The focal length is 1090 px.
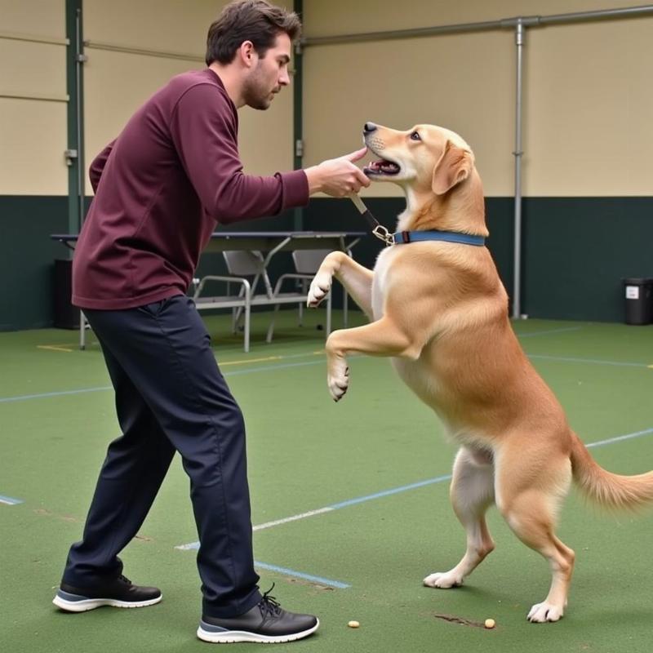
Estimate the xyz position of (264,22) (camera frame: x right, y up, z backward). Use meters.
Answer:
(-0.18, 0.88, -3.13)

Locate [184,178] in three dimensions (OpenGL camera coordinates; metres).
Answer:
(-0.41, 0.43, -3.16)

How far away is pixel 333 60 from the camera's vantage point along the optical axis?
14.8m

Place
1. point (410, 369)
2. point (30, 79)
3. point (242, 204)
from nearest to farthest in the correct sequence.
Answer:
point (242, 204) < point (410, 369) < point (30, 79)

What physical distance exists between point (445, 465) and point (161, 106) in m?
2.94

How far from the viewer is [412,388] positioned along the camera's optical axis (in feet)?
11.8

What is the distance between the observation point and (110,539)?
3465 millimetres

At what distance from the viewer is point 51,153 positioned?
39.9ft

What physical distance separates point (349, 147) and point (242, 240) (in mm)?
4919

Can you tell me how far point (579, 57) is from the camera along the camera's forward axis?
12.7 metres

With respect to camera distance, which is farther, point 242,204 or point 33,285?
point 33,285

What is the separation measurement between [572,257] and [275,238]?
434cm

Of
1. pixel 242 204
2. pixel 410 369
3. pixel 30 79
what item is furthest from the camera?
pixel 30 79

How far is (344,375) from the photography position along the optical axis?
3.42m

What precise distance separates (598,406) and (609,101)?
6368 mm

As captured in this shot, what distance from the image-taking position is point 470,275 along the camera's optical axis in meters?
3.56

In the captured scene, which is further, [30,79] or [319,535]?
[30,79]

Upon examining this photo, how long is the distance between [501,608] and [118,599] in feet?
4.05

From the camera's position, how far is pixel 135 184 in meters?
3.12

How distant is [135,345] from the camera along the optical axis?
3178 millimetres

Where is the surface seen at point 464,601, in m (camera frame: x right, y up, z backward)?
(0.45, -0.90, -3.57)

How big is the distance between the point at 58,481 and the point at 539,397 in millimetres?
2560
